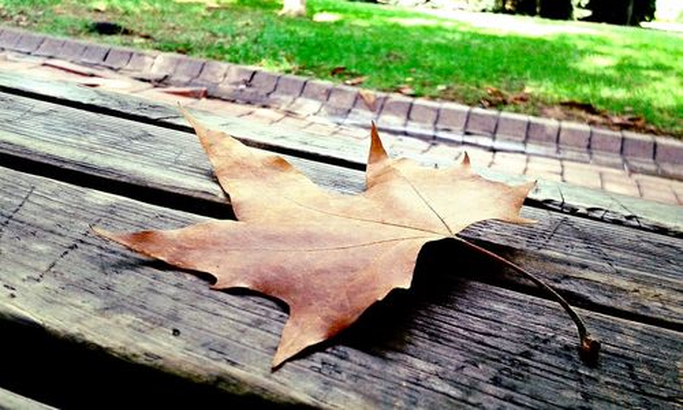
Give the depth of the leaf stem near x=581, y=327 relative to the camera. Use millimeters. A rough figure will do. 294
